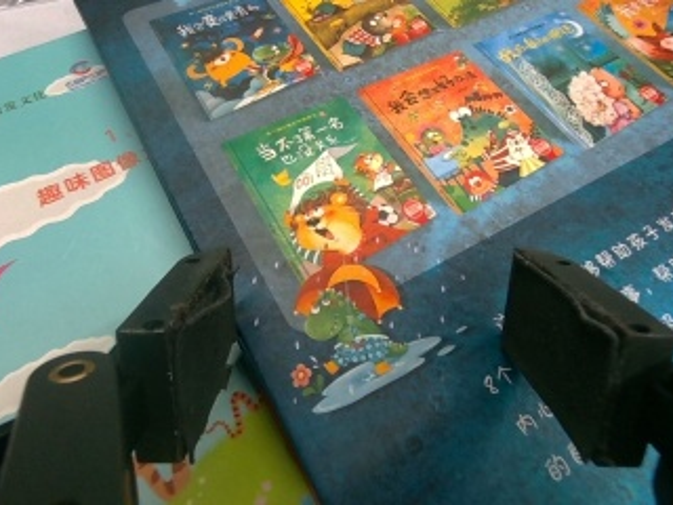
Operator: What's the distance from my viewpoint to the point at <434, 114>? Tell me briefly.
Robot: Estimated at 16.8 cm.
Operator: how far away is the teal booklet at <15, 211> from the camera in this shot
Answer in a sentence.
Robot: The camera is 14.6 cm from the teal booklet at <15, 211>.
Operator: Please report how much more distance separates the camera from the point at <522, 192> than from the point at <263, 312>. Answer in a sentence.
Robot: My estimate is 3.4 cm.
Operator: I'd like to know the distance between the point at <263, 312> and the teal booklet at <15, 211>. Tell me briefly.
Robot: Roughly 9.7 cm in a straight line.
Operator: Can you see whether the point at <278, 253> or the point at <318, 74> is farther from the camera? Answer in a sentence.
Robot: That would be the point at <318, 74>.
Operator: Roughly how far is the point at <434, 114> from the point at <522, 192> in the actual scene? Tell me briefly.
Robot: Around 4.4 cm, point to point.
Operator: Measure how far the point at <318, 74> and the point at <236, 268> are from each other. Tell me briefly.
Robot: 9.1 cm or so.
